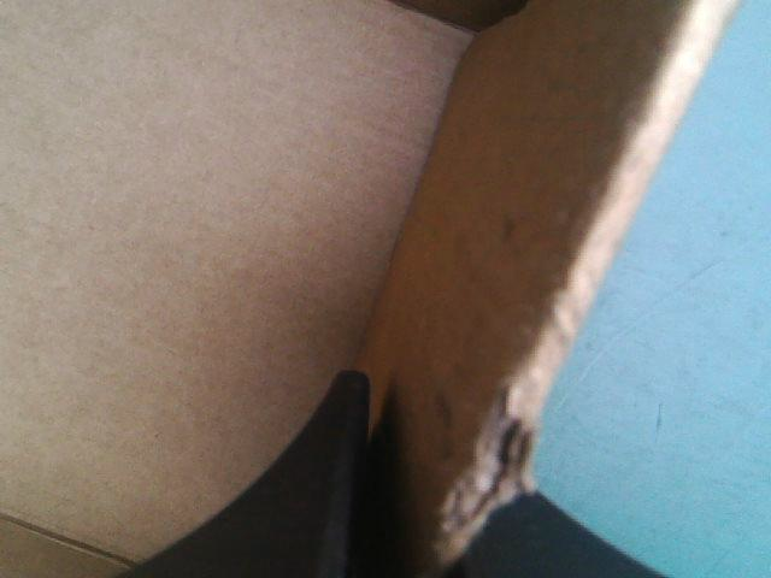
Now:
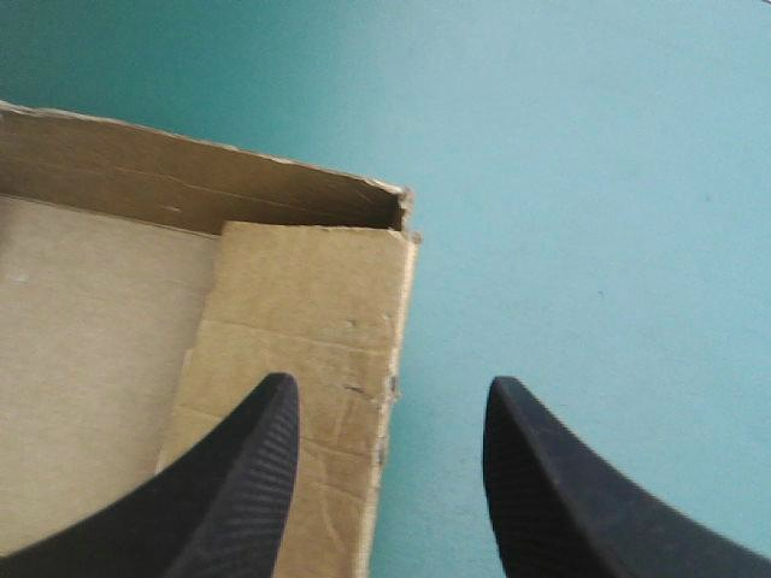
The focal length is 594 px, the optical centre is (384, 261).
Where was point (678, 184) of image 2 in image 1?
out of view
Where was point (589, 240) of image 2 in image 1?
out of view
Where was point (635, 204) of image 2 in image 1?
out of view
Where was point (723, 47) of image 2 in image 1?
out of view
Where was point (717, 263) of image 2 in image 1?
out of view
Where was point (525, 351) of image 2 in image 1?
out of view
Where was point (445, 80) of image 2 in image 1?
out of view
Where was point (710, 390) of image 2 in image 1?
out of view
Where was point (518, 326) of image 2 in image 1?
out of view
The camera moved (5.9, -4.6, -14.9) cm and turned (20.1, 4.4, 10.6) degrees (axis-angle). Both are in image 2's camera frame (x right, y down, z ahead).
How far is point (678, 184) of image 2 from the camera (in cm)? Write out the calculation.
Match in image 1: out of view, so can't triangulate
Depth by eye ~ 34.0 cm
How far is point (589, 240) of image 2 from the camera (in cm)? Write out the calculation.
Match in image 1: out of view, so can't triangulate
Depth by eye ~ 33.2 cm
